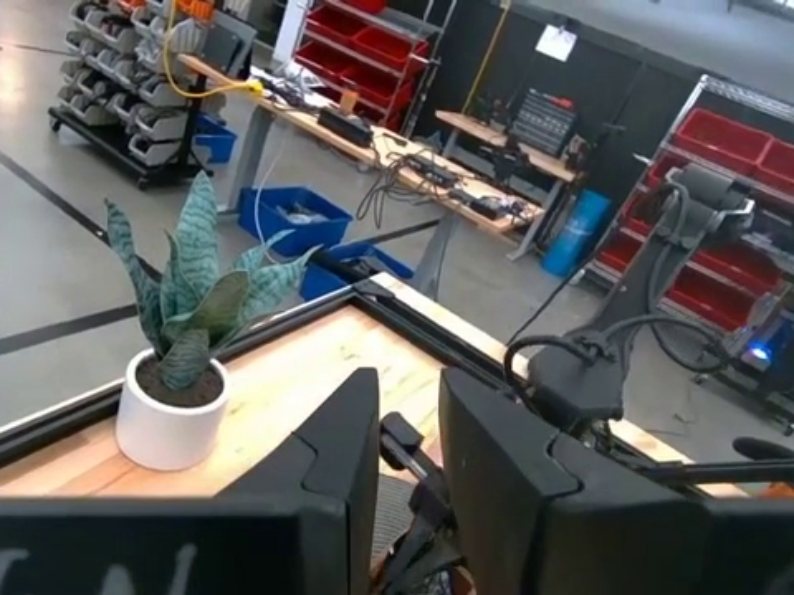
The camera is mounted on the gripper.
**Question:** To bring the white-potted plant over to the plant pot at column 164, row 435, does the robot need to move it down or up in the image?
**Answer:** down

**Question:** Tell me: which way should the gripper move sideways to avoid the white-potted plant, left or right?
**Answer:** right

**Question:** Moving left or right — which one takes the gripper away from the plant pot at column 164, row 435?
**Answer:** right

